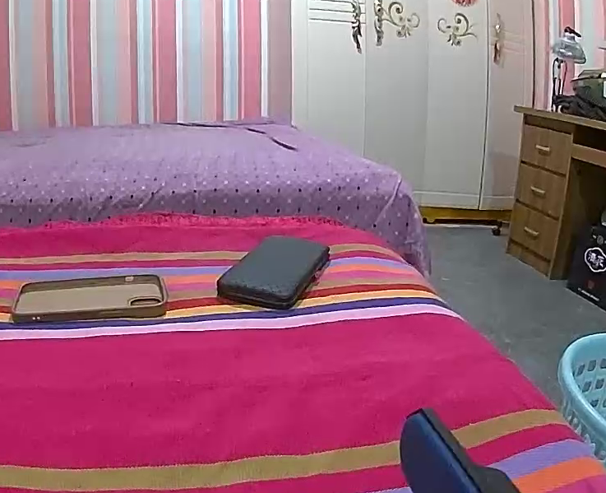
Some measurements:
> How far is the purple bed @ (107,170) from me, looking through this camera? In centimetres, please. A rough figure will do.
124
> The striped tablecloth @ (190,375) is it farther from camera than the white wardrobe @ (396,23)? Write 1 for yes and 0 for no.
0
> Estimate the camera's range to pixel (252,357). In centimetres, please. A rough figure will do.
38
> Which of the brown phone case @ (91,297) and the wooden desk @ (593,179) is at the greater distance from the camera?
wooden desk
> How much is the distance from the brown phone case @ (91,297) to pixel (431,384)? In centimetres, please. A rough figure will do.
32
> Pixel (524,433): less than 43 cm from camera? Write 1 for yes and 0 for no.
1
